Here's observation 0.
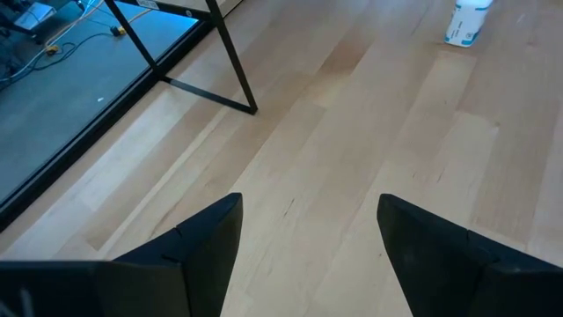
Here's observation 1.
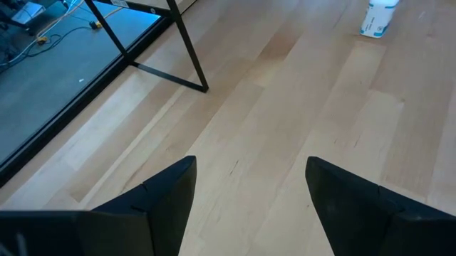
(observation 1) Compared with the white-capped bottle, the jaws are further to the left in the image.
